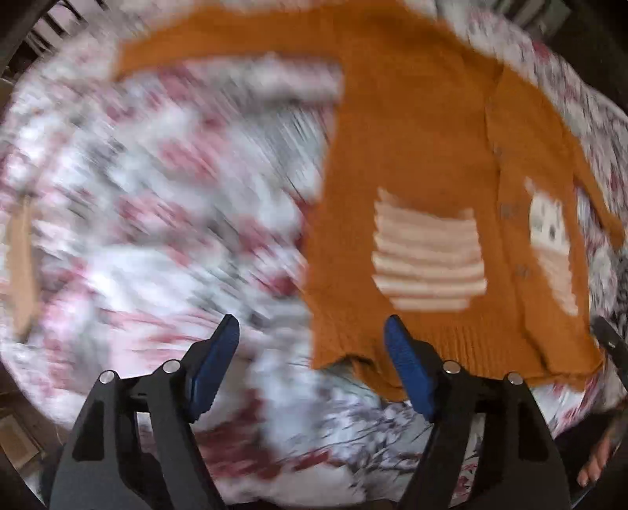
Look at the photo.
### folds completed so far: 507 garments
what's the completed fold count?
507 garments

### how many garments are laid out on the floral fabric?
one

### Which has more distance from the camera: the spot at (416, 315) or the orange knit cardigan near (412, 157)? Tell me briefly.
The more distant is the orange knit cardigan near (412, 157).

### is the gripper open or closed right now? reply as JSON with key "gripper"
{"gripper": "open"}

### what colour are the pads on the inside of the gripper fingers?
dark blue

